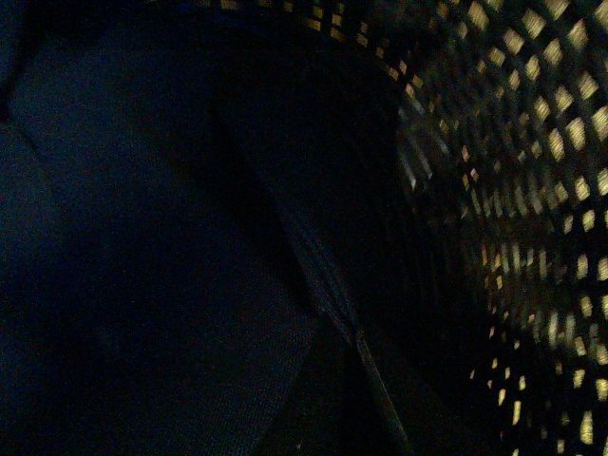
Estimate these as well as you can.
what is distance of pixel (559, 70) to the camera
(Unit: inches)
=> 4.5in.
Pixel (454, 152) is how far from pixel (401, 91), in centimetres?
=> 3.9cm
